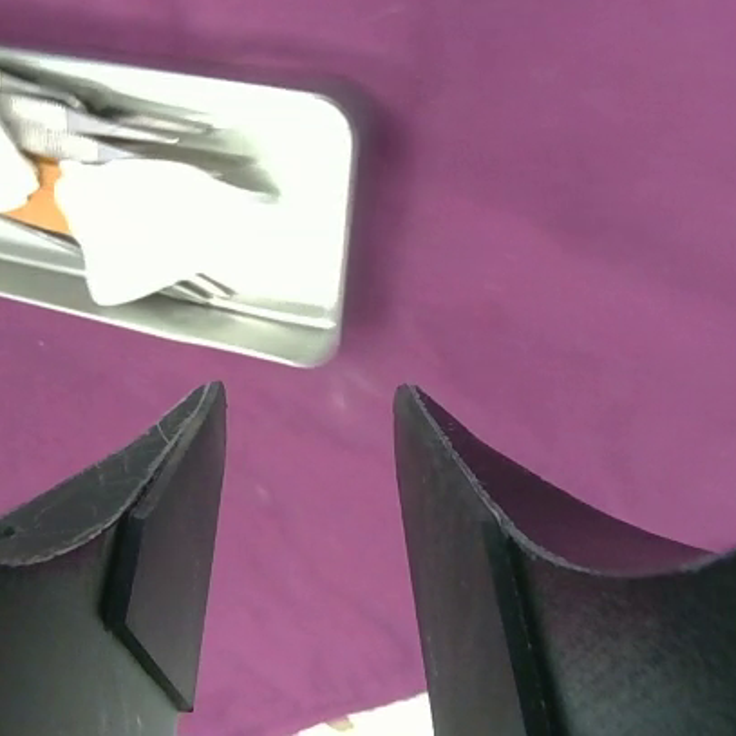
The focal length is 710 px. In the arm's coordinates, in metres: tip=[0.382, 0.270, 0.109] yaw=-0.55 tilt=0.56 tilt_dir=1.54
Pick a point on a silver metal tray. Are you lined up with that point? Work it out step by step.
Silver metal tray: pixel (293, 138)
Spot straight below the gripper: (399, 260)
Error right in the image ≈ -0.034 m
Error up in the image ≈ 0.039 m
Image right, in the arm's axes = (cos(yaw), sin(yaw)) = (cos(-0.55), sin(-0.55)) = (0.853, -0.523)
Image up, in the arm's axes = (-sin(yaw), cos(yaw)) = (0.523, 0.853)
Move = error right × image right + error up × image up = -0.034 × (0.853, -0.523) + 0.039 × (0.523, 0.853) = (-0.009, 0.051) m
Goal = tip + move = (0.382, 0.270) + (-0.009, 0.051) = (0.373, 0.321) m
Distance to move = √((-0.009)² + 0.051²) = 0.052 m
Lined up (within 0.02 m)? 0.052 ≥ 0.02, so no
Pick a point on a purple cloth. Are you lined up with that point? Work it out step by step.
Purple cloth: pixel (615, 257)
Spot straight below the gripper: (399, 260)
Error right in the image ≈ 0.066 m
Error up in the image ≈ 0.007 m
Image right, in the arm's axes = (cos(yaw), sin(yaw)) = (cos(-0.55), sin(-0.55)) = (0.853, -0.523)
Image up, in the arm's axes = (-sin(yaw), cos(yaw)) = (0.523, 0.853)
Move = error right × image right + error up × image up = 0.066 × (0.853, -0.523) + 0.007 × (0.523, 0.853) = (0.060, -0.029) m
Goal = tip + move = (0.382, 0.270) + (0.060, -0.029) = (0.442, 0.241) m
Distance to move = √(0.060² + (-0.029)²) = 0.067 m
Lined up (within 0.02 m)? 0.067 ≥ 0.02, so no
